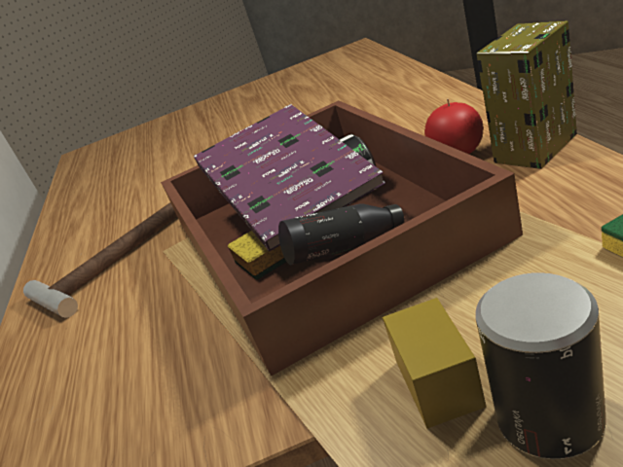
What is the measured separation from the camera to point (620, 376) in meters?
0.444

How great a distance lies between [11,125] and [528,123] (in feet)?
8.641

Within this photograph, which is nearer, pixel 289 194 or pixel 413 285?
pixel 413 285

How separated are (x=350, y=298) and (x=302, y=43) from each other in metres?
3.855

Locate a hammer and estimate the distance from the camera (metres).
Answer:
(94, 266), 0.827 metres

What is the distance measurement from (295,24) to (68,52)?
5.448 feet

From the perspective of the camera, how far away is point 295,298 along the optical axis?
53.5cm

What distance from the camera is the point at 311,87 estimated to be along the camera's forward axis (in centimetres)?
128.0

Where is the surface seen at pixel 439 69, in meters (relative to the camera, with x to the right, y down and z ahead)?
(0.828, -1.062, 3.823)

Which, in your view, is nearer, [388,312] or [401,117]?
[388,312]

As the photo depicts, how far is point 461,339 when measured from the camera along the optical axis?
448 millimetres

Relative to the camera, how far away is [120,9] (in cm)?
325.1

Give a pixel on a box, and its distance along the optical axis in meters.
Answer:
[529, 93], 0.676 meters

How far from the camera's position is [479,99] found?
37.57 inches

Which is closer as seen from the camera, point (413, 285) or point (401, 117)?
point (413, 285)

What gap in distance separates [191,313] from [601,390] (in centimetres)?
44.8

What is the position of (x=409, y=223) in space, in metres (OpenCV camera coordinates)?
(0.094, -0.010, 0.566)

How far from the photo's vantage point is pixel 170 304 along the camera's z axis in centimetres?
72.0

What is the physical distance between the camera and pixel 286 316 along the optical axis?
1.768 ft
